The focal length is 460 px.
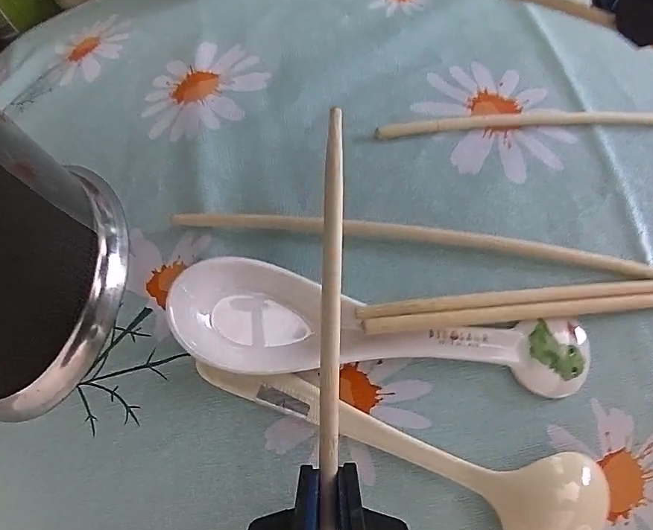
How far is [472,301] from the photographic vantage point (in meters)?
0.15

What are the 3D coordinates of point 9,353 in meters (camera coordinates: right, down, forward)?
(-0.111, 0.025, 0.131)

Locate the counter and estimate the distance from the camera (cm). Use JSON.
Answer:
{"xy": [30, 500], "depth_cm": 14.4}

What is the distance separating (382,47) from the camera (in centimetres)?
20.2

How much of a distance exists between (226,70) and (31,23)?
179 millimetres

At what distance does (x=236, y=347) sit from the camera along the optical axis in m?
0.14

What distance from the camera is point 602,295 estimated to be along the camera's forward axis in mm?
147

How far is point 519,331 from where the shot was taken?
14.6 cm

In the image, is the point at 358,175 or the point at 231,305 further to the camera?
the point at 358,175

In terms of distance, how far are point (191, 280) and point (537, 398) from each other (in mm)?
121

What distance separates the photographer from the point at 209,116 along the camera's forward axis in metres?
0.20

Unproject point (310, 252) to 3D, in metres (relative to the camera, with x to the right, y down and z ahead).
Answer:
(-0.006, -0.005, 0.168)

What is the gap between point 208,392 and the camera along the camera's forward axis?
15.4cm

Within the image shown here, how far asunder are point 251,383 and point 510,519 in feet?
0.32

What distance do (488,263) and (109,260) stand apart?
0.474ft

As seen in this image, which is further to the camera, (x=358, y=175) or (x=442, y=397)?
(x=358, y=175)

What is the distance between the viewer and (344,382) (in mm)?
150
